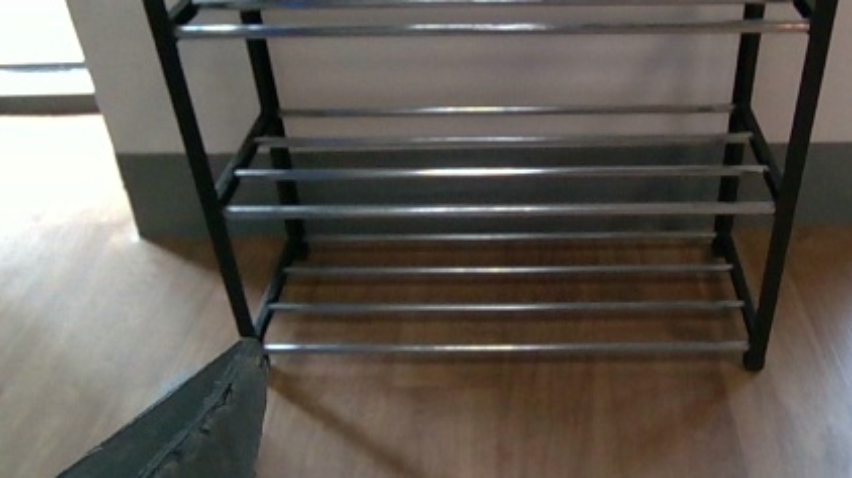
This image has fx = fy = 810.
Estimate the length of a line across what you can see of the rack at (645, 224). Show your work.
True size ≈ 47.0 cm
Opposite edges: (152, 32), (830, 32)
Size in the image = 830 - 152 = 678 px
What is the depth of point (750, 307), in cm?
79.7
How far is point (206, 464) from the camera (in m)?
0.083
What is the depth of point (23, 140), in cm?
116.1
